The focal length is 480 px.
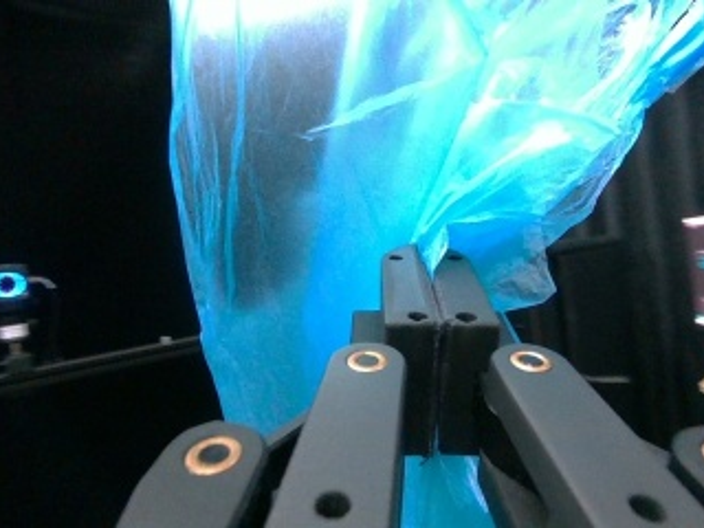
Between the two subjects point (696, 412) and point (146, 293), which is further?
point (696, 412)

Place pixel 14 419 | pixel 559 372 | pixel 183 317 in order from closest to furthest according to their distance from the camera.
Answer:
1. pixel 559 372
2. pixel 14 419
3. pixel 183 317

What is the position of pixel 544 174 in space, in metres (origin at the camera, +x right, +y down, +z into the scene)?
(0.044, -0.021, 0.108)

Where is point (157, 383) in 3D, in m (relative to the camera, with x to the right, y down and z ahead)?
(-0.469, 0.290, 1.175)

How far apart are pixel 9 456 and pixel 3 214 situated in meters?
0.50

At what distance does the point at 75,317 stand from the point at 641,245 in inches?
83.14

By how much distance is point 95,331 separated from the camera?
112.0 centimetres

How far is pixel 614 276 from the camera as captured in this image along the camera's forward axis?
1975 millimetres

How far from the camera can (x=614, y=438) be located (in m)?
0.06

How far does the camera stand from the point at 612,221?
2.10 metres

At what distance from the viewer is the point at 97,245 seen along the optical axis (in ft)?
3.75

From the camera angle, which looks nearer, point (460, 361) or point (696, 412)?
point (460, 361)

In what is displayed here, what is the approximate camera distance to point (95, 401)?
3.593 ft

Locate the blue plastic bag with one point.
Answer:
(348, 166)

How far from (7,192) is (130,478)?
700mm

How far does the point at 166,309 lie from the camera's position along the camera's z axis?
121.9 centimetres

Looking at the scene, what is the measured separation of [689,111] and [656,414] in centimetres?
129.9

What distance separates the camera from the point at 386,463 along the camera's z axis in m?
0.05
